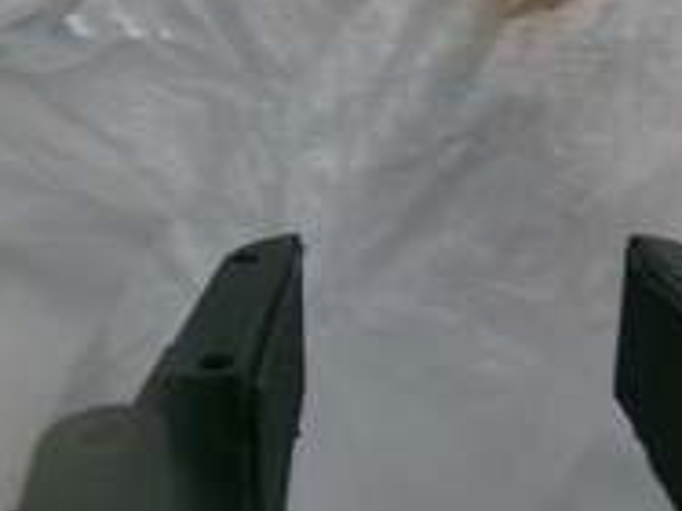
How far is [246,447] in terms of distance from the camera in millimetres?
75

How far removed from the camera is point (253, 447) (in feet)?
0.248

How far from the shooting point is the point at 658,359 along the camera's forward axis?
87mm

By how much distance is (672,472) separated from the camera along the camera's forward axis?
0.084 m

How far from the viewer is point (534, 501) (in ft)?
0.758

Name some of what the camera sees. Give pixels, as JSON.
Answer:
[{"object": "bag", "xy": [443, 100]}]

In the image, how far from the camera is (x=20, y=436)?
0.928ft

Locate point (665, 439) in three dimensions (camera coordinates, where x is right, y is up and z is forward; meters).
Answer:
(0.036, -0.020, 0.086)

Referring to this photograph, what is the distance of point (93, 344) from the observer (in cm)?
29.5

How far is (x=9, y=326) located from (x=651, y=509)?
0.257 m

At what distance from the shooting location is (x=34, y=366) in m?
0.314

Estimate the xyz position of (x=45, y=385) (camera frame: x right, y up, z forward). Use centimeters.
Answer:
(-11.0, -4.8, 30.5)
